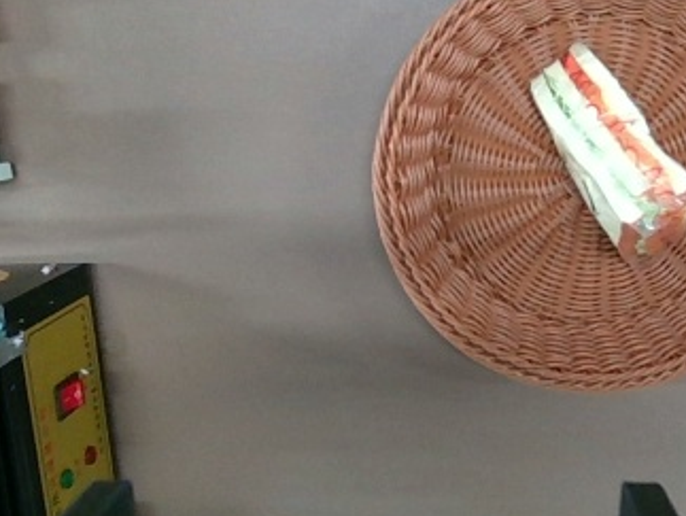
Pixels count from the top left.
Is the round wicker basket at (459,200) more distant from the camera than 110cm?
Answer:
nope
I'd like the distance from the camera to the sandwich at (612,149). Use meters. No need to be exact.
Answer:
About 0.48m from the camera.
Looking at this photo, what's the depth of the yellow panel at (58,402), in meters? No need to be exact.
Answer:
It's roughly 0.60m from the lens.
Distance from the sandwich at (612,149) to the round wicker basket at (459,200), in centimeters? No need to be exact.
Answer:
Estimated: 14cm.
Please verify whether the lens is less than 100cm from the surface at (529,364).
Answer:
yep
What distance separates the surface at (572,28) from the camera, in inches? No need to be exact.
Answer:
The depth is 22in.
